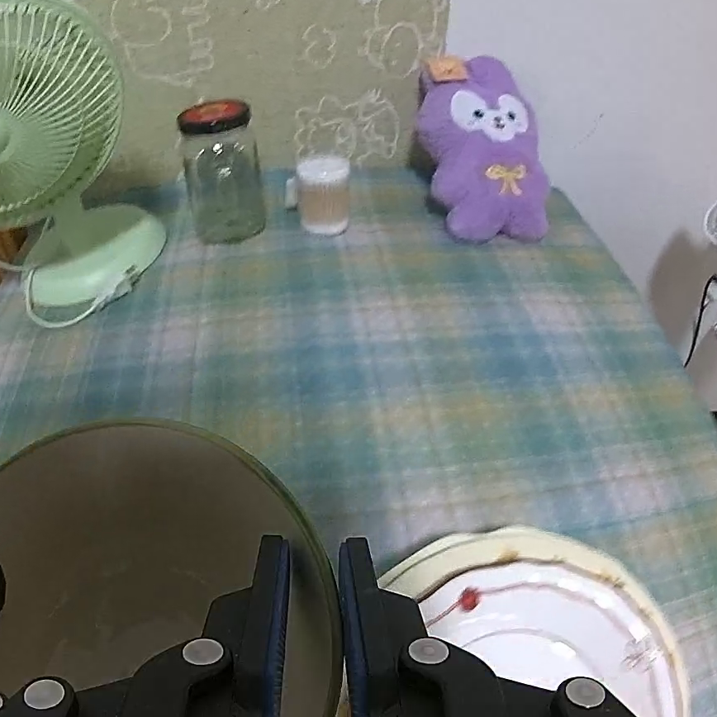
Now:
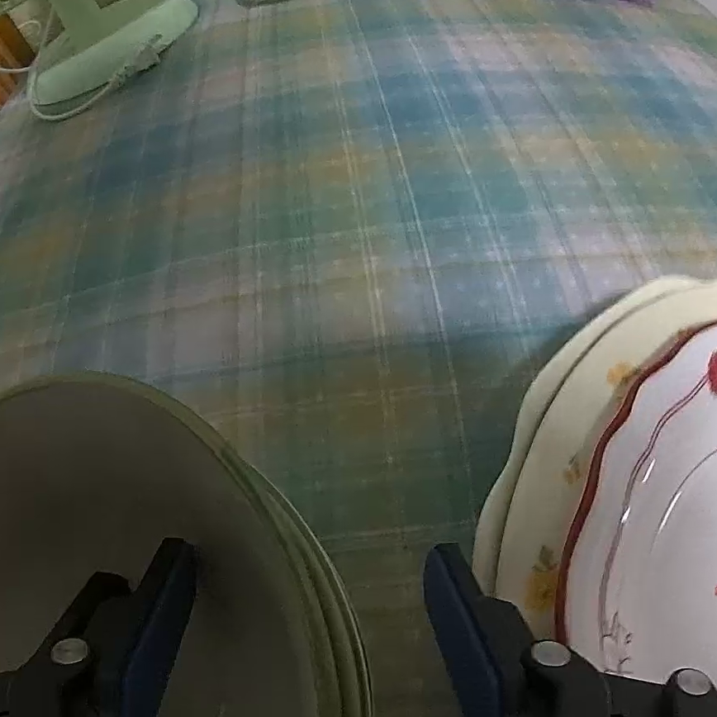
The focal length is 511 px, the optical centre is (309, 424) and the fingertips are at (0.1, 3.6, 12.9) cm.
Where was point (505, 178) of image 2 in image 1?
[369, 447]
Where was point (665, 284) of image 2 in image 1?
[453, 539]
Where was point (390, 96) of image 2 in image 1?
[298, 368]
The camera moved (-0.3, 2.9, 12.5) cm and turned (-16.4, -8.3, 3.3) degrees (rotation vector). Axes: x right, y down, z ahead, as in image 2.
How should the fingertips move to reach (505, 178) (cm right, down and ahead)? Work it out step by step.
In image 1: (369, 447)
Lens distortion: too large to triangulate
Estimated depth ≈ 20.8 cm
Right of the camera ≈ 9.3 cm
Down from the camera ≈ -11.6 cm
Offset = (right, down, depth) - fingertips = (9.3, -11.6, 20.8) - (0.1, 3.6, 12.9) = (9.2, -15.2, 7.9) cm
Between the fingers? no
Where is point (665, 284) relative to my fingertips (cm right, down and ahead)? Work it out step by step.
In image 1: (453, 539)
Lens distortion: too large to triangulate
Estimated depth ≈ 13.7 cm
Right of the camera ≈ 12.0 cm
Down from the camera ≈ -4.7 cm
Offset = (right, down, depth) - fingertips = (12.0, -4.7, 13.7) - (0.1, 3.6, 12.9) = (11.9, -8.3, 0.8) cm
Between the fingers? no
